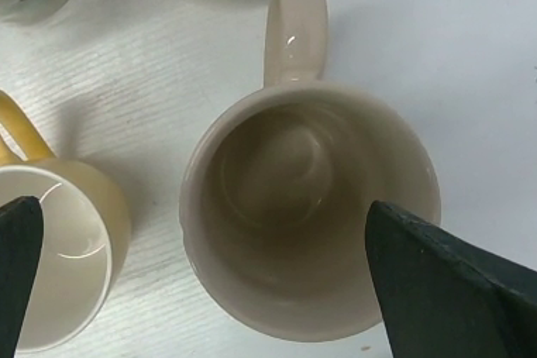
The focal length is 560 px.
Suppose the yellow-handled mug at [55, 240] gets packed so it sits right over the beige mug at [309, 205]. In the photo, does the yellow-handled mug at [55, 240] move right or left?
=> right
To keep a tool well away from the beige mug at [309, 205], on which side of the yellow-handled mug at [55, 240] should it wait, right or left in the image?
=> left
